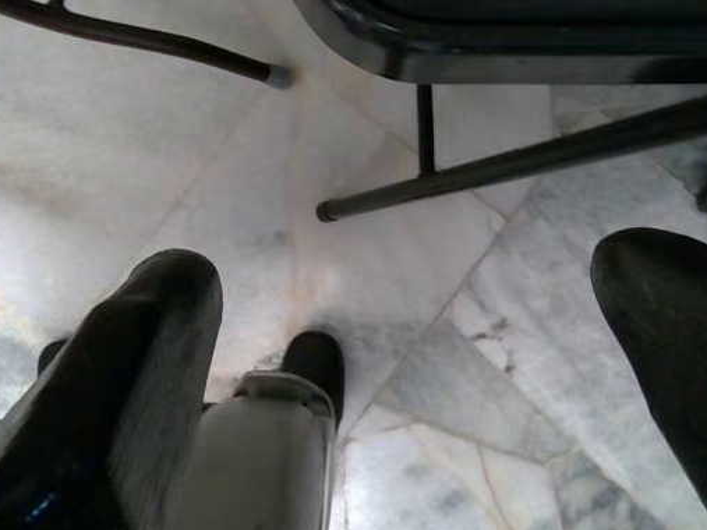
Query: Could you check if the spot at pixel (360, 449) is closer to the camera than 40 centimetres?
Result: No
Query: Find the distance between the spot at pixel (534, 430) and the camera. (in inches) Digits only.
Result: 24.9
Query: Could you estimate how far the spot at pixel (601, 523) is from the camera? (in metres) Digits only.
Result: 0.632
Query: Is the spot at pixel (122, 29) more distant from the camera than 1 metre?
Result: No
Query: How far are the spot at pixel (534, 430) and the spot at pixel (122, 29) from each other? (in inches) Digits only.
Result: 23.3
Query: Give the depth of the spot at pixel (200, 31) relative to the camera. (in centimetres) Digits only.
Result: 63.3
